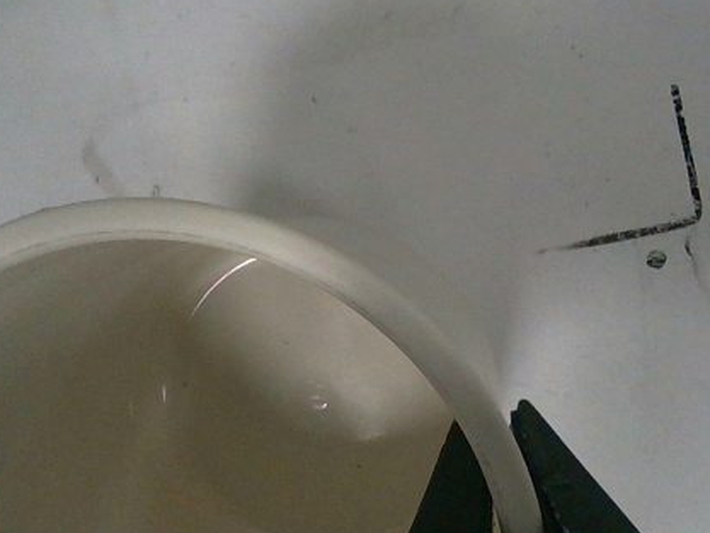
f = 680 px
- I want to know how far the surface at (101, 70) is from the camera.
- The camera is 20.6 cm from the surface at (101, 70).
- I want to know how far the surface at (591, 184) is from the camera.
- The camera is 17.1 cm from the surface at (591, 184).
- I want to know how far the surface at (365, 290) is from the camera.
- The camera is 7.6 cm from the surface at (365, 290).
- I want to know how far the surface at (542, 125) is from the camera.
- The camera is 17.4 cm from the surface at (542, 125).
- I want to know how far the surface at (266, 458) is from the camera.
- The camera is 16.6 cm from the surface at (266, 458).
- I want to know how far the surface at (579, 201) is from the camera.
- The camera is 17.2 cm from the surface at (579, 201).
